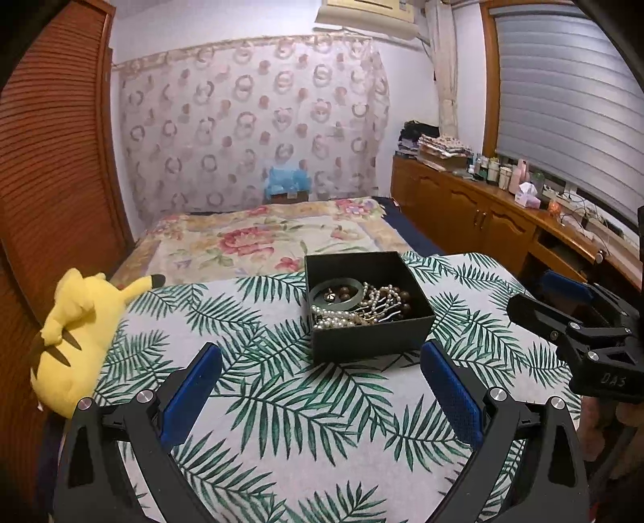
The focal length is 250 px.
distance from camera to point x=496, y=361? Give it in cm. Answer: 24 centimetres
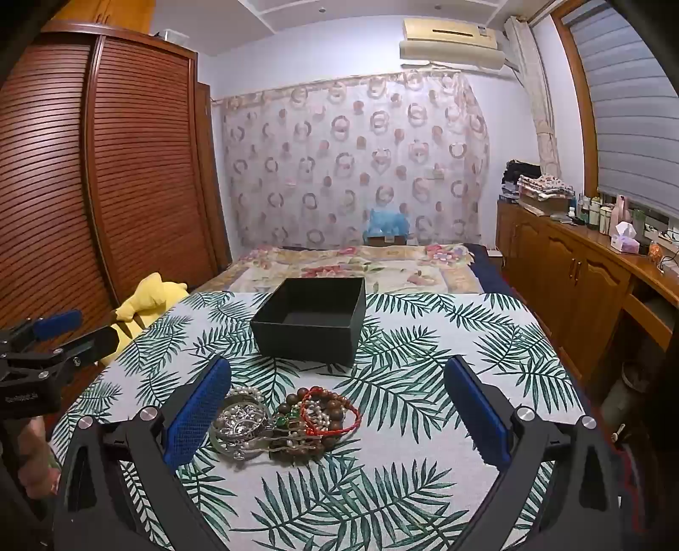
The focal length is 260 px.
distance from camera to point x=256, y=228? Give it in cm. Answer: 234 centimetres
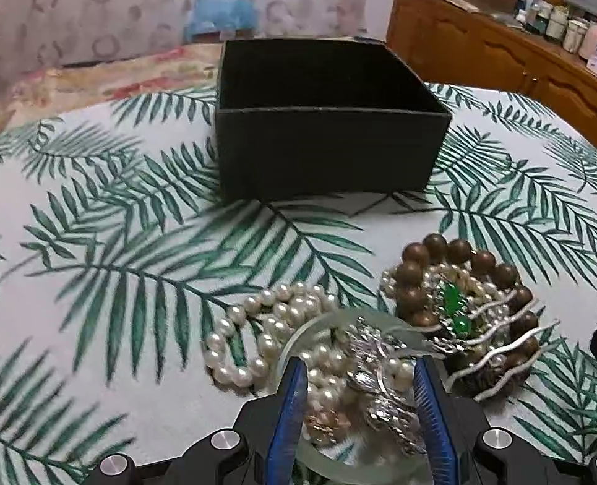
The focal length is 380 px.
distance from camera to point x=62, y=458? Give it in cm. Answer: 11 centimetres
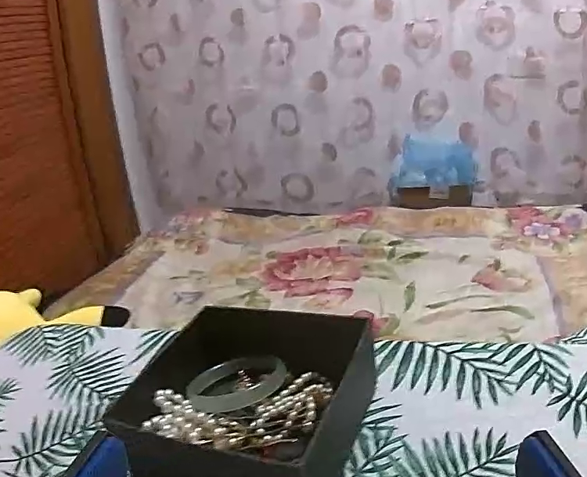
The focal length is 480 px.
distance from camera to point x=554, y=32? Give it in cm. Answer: 167 centimetres
